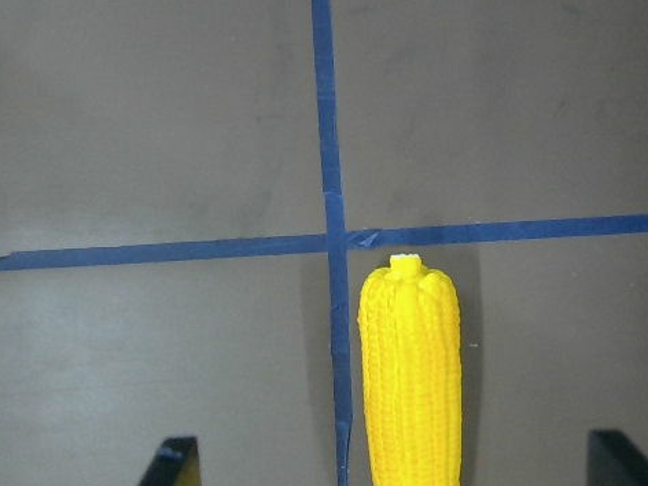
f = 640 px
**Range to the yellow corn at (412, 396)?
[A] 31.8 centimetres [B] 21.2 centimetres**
[A]

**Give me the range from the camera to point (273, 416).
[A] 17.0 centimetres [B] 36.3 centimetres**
[B]

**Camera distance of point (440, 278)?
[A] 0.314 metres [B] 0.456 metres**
[A]

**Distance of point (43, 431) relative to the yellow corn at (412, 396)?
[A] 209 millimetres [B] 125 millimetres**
[A]

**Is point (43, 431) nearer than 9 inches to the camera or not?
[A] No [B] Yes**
[A]

